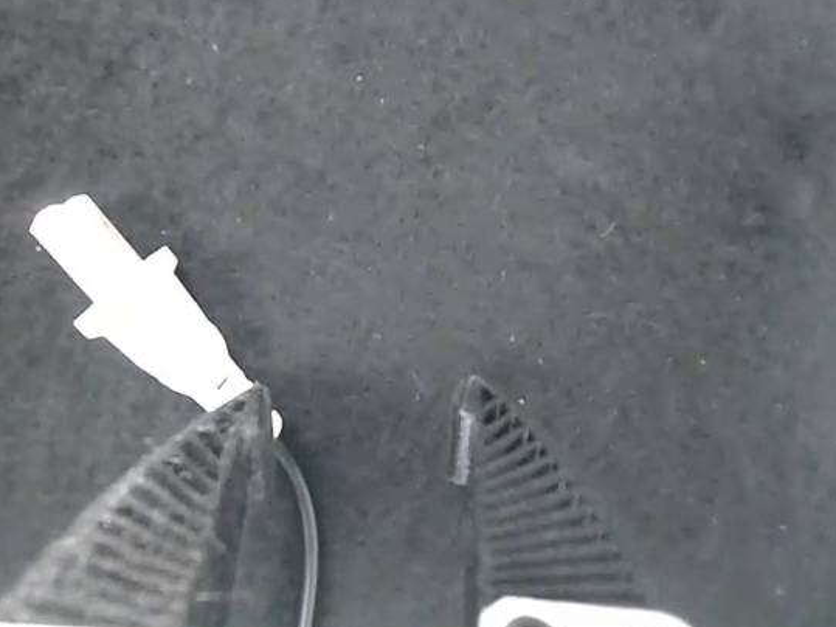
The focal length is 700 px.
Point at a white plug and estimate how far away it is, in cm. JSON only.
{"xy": [145, 311], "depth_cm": 12.3}
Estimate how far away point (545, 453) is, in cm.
10.6
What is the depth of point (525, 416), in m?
0.135
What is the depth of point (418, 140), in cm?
13.2
